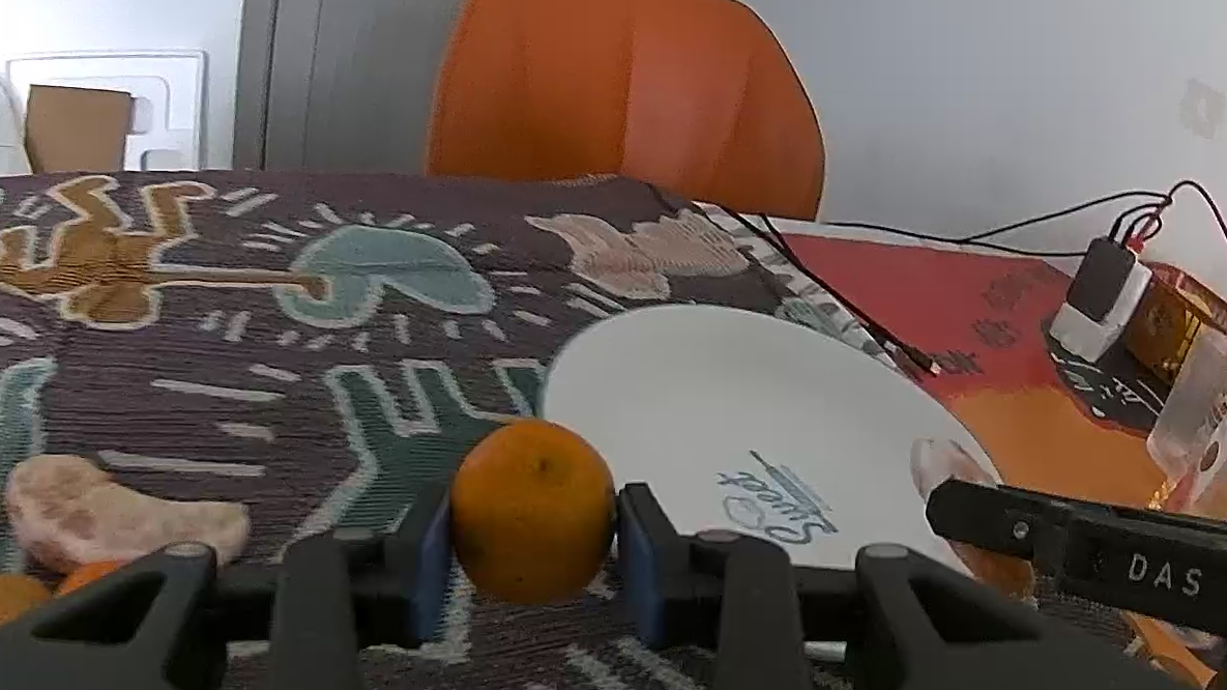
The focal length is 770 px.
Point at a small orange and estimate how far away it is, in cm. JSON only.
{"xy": [534, 488], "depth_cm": 12.8}
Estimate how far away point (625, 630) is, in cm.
23.8
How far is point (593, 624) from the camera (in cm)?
23.9
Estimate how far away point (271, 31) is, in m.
1.509
